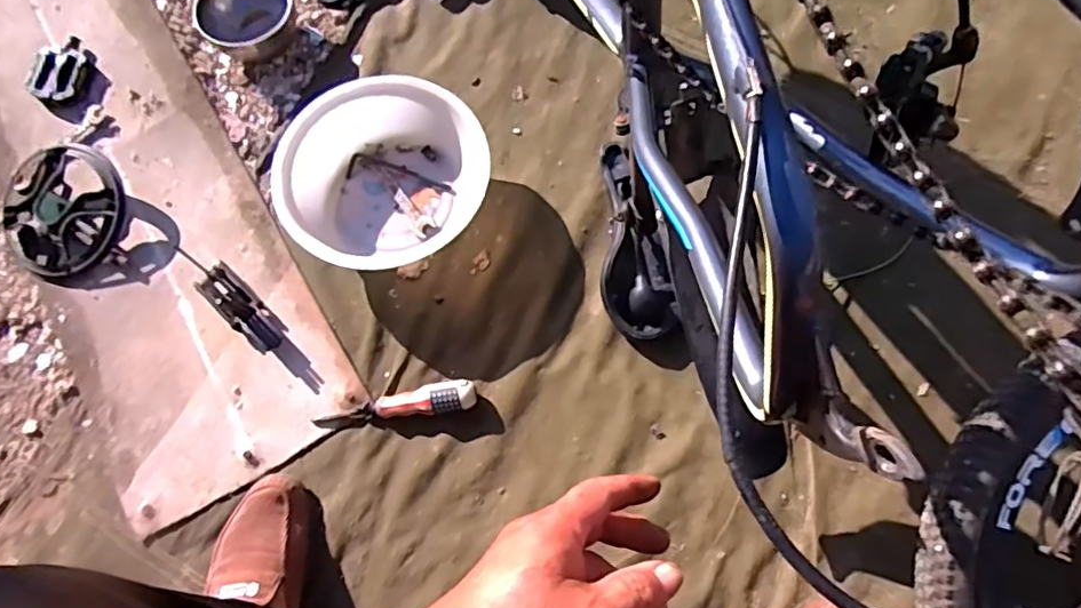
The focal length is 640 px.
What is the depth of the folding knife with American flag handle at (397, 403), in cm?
74.2
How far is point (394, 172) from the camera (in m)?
0.751
